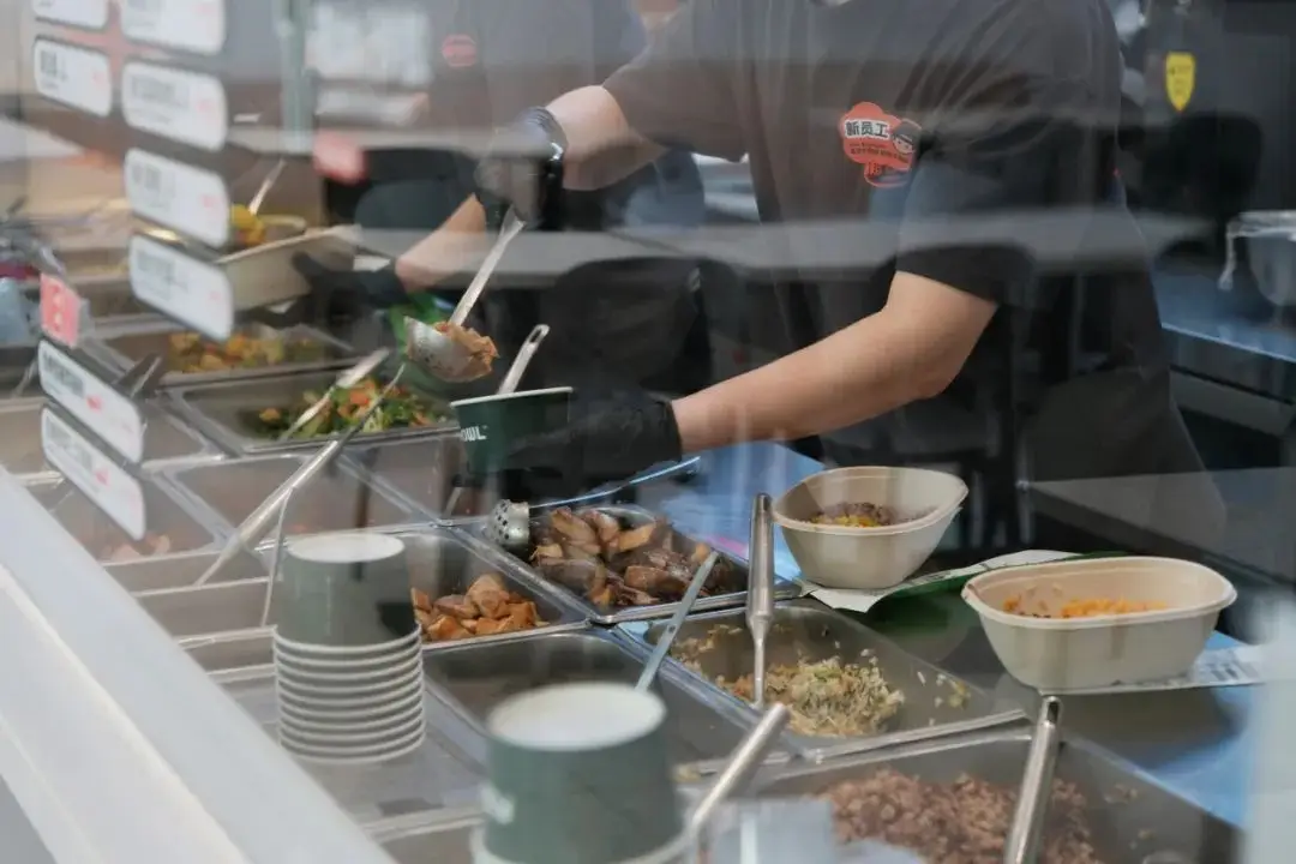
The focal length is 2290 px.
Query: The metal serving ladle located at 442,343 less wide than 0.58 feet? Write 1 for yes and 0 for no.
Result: 1
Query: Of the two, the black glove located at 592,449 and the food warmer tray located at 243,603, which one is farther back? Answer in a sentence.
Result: I think the black glove.
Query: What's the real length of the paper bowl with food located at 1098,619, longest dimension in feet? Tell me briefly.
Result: Around 0.5 feet long.
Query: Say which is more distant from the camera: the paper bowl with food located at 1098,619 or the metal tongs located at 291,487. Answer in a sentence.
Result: The metal tongs sit farther back.
